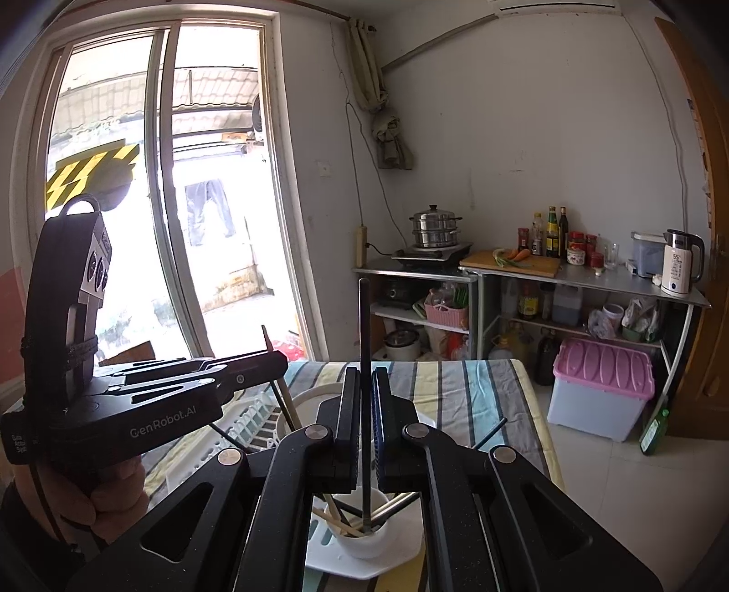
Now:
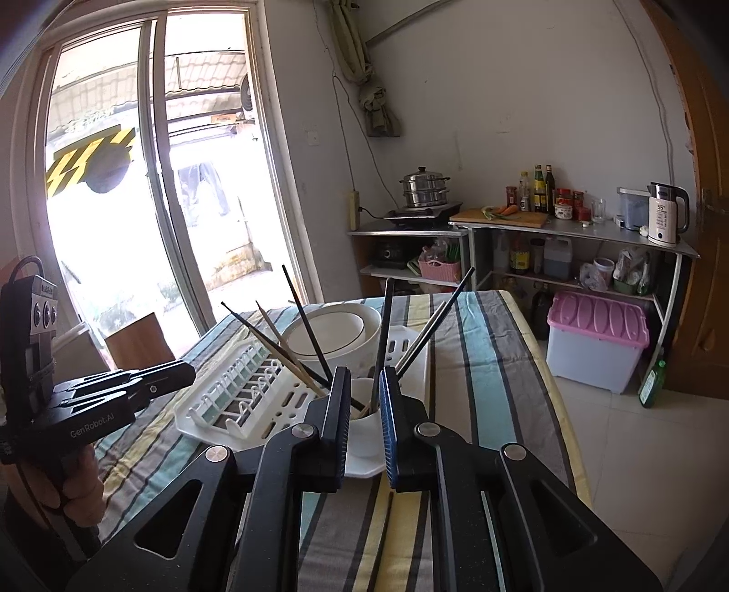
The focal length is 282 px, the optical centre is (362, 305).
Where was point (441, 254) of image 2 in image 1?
[449, 298]
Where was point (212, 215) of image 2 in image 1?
[217, 236]
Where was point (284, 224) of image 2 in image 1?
[288, 256]
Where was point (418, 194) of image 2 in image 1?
[428, 234]
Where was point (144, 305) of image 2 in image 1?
[140, 331]
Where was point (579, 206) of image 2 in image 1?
[592, 251]
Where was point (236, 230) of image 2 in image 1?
[240, 253]
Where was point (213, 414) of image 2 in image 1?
hidden
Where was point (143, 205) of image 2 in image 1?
[143, 226]
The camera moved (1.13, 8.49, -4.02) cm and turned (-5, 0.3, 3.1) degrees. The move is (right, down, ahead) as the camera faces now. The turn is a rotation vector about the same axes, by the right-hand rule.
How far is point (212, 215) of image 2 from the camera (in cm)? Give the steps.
Same point in image 1: (217, 236)
Lens distortion: too large to triangulate
Estimated depth ≈ 263.8 cm
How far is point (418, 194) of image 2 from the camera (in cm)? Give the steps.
Same point in image 1: (428, 234)
Lens distortion: too large to triangulate
Estimated depth ≈ 139.2 cm
